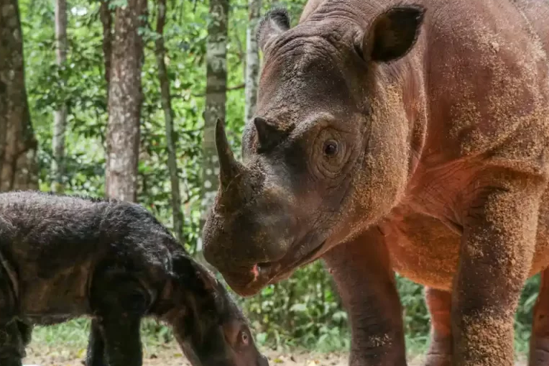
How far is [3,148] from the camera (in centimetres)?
944

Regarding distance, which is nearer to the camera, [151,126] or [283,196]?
[283,196]

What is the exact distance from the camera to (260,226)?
147 inches

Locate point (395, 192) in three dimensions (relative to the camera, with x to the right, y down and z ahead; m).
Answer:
(0.58, 0.04, 4.44)

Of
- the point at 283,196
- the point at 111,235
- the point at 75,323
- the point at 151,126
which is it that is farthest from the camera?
the point at 151,126

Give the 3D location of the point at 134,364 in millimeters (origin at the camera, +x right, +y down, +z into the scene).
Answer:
(-695, 899, 4586)

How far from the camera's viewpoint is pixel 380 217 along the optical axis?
4495 mm

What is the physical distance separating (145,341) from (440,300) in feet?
9.46

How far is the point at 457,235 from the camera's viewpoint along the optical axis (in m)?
5.46

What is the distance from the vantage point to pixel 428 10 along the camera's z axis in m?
4.84

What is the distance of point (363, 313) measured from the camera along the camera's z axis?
531cm

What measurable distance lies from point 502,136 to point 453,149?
270 mm

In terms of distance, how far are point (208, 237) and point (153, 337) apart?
16.4 feet

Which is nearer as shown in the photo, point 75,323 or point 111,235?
point 111,235

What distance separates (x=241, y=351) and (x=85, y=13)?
11.0 metres

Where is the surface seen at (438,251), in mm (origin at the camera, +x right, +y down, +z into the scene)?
(995, 414, 5610)

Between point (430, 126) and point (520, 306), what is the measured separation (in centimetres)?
571

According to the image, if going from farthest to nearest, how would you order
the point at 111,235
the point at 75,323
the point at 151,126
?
the point at 151,126 → the point at 75,323 → the point at 111,235

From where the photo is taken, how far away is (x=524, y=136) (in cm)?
494

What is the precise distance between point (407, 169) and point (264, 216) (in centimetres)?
108

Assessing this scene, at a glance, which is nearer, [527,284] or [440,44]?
[440,44]

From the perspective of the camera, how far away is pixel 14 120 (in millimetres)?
9473

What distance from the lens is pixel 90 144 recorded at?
15484 mm
